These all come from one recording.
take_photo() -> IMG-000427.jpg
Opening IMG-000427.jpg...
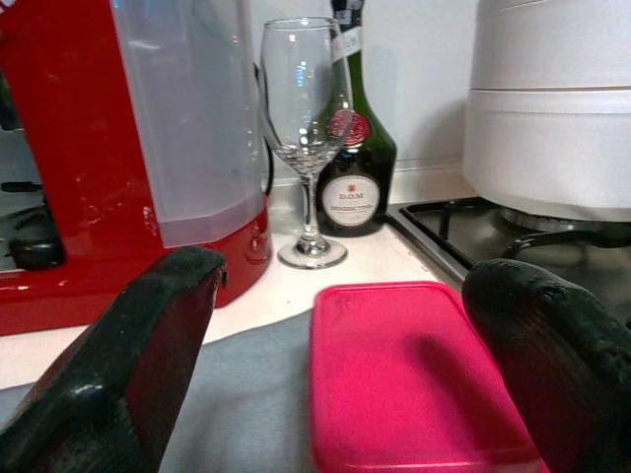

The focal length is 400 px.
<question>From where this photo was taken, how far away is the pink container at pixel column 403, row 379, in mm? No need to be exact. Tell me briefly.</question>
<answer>Maybe 109 millimetres.</answer>
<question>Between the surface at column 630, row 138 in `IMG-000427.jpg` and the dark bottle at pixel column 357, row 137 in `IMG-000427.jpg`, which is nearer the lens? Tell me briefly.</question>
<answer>I'd say the surface at column 630, row 138 in `IMG-000427.jpg`.</answer>
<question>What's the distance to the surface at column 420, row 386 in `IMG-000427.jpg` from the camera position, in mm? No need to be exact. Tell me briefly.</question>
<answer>About 106 millimetres from the camera.</answer>
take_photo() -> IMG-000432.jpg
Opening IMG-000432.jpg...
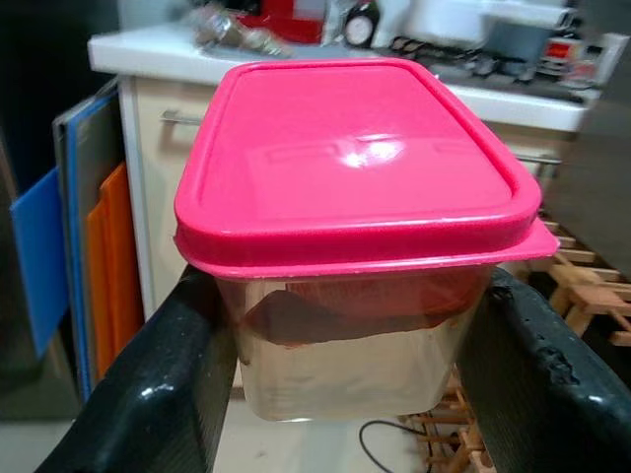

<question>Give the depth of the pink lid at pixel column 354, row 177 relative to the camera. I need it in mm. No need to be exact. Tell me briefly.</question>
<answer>About 72 millimetres from the camera.</answer>
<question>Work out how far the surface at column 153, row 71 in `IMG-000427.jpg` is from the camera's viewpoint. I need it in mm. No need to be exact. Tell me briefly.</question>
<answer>Somewhere near 209 millimetres.</answer>
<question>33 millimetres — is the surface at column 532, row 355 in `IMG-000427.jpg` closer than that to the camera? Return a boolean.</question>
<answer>False</answer>
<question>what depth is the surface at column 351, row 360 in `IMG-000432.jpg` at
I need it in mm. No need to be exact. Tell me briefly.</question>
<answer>88 millimetres or so.</answer>
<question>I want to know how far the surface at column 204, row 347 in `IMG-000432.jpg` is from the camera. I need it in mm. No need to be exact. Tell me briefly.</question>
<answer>64 millimetres from the camera.</answer>
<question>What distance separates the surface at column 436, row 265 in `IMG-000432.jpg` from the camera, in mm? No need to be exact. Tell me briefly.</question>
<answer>Depth: 62 millimetres.</answer>
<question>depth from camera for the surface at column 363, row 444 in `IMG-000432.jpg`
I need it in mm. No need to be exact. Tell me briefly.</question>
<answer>I'd say 868 millimetres.</answer>
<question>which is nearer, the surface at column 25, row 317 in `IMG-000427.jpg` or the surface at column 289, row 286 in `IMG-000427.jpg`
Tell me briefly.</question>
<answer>The surface at column 25, row 317 in `IMG-000427.jpg`, I think.</answer>
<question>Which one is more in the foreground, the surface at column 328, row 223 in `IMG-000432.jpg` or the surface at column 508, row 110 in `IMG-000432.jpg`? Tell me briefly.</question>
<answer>The surface at column 328, row 223 in `IMG-000432.jpg` is in front.</answer>
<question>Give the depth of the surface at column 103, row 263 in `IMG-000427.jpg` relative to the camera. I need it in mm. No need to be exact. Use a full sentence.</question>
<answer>The camera is 243 millimetres from the surface at column 103, row 263 in `IMG-000427.jpg`.</answer>
